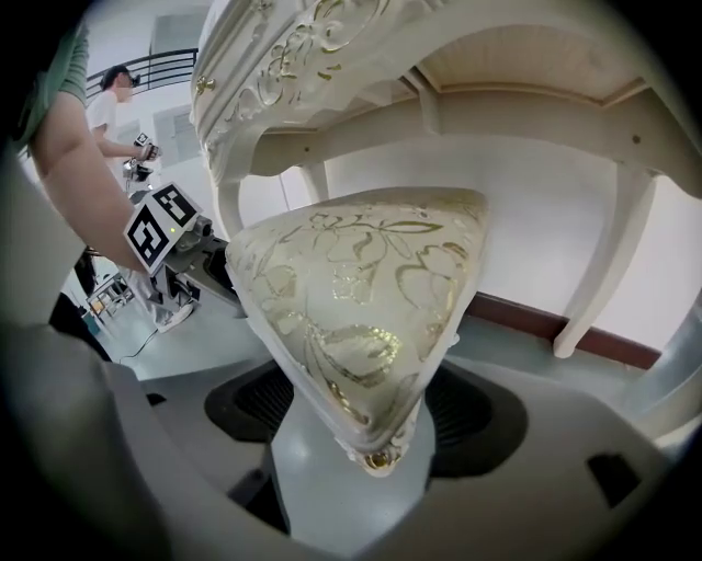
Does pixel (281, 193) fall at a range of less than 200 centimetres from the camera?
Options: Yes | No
Yes
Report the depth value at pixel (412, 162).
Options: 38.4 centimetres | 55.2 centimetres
38.4 centimetres
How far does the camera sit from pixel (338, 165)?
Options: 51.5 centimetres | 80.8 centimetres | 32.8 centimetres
51.5 centimetres
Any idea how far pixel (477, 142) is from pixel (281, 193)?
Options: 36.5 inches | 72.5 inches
36.5 inches
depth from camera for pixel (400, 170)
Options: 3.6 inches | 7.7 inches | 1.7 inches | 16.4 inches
16.4 inches
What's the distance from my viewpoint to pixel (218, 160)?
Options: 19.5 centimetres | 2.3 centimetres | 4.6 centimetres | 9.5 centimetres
19.5 centimetres
